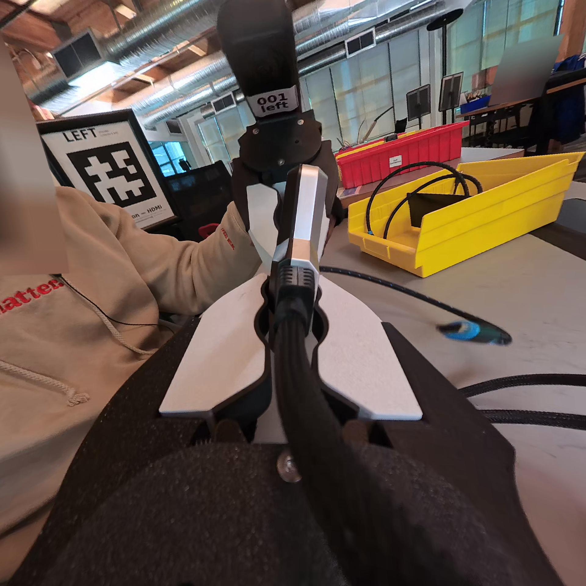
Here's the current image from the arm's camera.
**Question:** the depth at the surface at (x=242, y=29)? Tell me briefly.
**Answer:** About 5.5 in.

**Question:** When you look at this picture and think about how far things are from the camera, which would you say is nearer, the surface at (x=90, y=420) or the surface at (x=436, y=280)? Tell me briefly.
**Answer:** The surface at (x=90, y=420), by the look of it.

**Question:** Where along the depth axis is the surface at (x=66, y=64), counting from the camera? Answer in a sentence.
**Answer:** That's 119.3 in.

**Question:** Work out how far the surface at (x=184, y=390) is from the camera's viewpoint. Tell me briefly.
**Answer:** Maybe 2.7 in.

**Question:** Distance between the surface at (x=336, y=510) and the surface at (x=154, y=206) please
Tell me briefly.
**Answer:** About 35.0 in.

**Question:** How far from the camera would you say the surface at (x=154, y=206) is? Tell me briefly.
**Answer:** Depth: 29.8 in.

